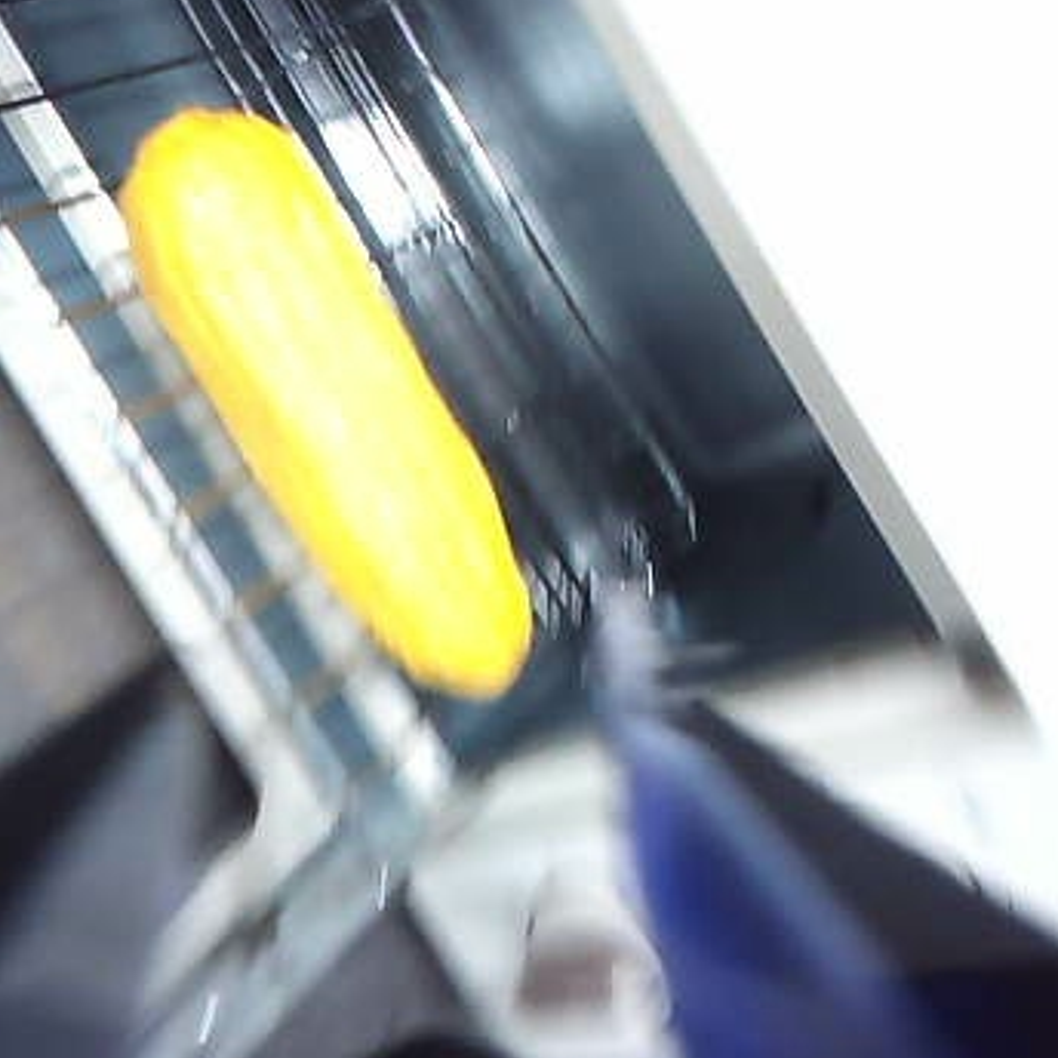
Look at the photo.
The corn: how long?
137mm

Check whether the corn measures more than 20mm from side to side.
yes

